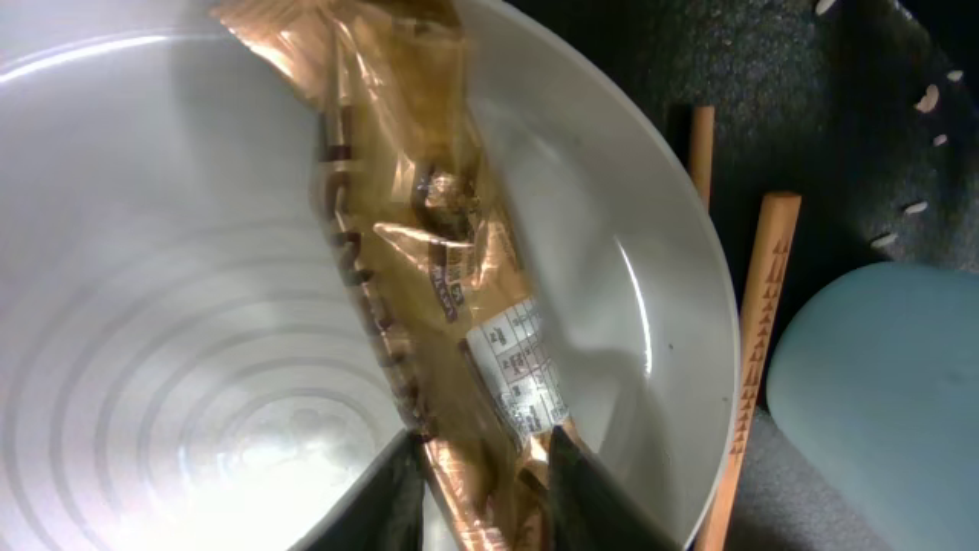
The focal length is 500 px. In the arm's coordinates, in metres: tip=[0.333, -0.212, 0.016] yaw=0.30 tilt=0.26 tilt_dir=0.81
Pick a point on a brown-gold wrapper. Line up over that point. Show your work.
Brown-gold wrapper: at (445, 291)
Spot straight below the gripper: (485, 452)
Offset right in the picture ≈ -0.007 m
Offset up in the picture ≈ 0.034 m
Picture right, in the arm's axes = (cos(yaw), sin(yaw)) = (cos(0.30), sin(0.30)) = (0.955, 0.296)
Picture up, in the arm's axes = (-sin(yaw), cos(yaw)) = (-0.296, 0.955)
Move = offset right × picture right + offset up × picture up = -0.007 × (0.955, 0.296) + 0.034 × (-0.296, 0.955) = (-0.017, 0.030) m
New position = tip + move = (0.333, -0.212) + (-0.017, 0.030) = (0.316, -0.182) m
Distance to move = √((-0.017)² + 0.030²) = 0.034 m
Lined up already (within 0.02 m)? 0.034 ≥ 0.02, so no
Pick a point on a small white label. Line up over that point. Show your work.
Small white label: at (516, 365)
Spot straight below the gripper: (485, 452)
Offset right in the picture ≈ 0.006 m
Offset up in the picture ≈ 0.018 m
Picture right, in the arm's axes = (cos(yaw), sin(yaw)) = (cos(0.30), sin(0.30)) = (0.955, 0.296)
Picture up, in the arm's axes = (-sin(yaw), cos(yaw)) = (-0.296, 0.955)
Move = offset right × picture right + offset up × picture up = 0.006 × (0.955, 0.296) + 0.018 × (-0.296, 0.955) = (0.000, 0.019) m
New position = tip + move = (0.333, -0.212) + (0.000, 0.019) = (0.333, -0.193) m
Distance to move = √(0.000² + 0.019²) = 0.019 m
Lined up already (within 0.02 m)? 0.019 < 0.02, so yes
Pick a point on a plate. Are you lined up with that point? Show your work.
Plate: at (185, 308)
Spot straight below the gripper: (485, 452)
Offset right in the picture ≈ -0.053 m
Offset up in the picture ≈ 0.027 m
Picture right, in the arm's axes = (cos(yaw), sin(yaw)) = (cos(0.30), sin(0.30)) = (0.955, 0.296)
Picture up, in the arm's axes = (-sin(yaw), cos(yaw)) = (-0.296, 0.955)
Move = offset right × picture right + offset up × picture up = -0.053 × (0.955, 0.296) + 0.027 × (-0.296, 0.955) = (-0.059, 0.010) m
New position = tip + move = (0.333, -0.212) + (-0.059, 0.010) = (0.274, -0.202) m
Distance to move = √((-0.059)² + 0.010²) = 0.060 m
Lined up (within 0.02 m)? 0.060 ≥ 0.02, so no
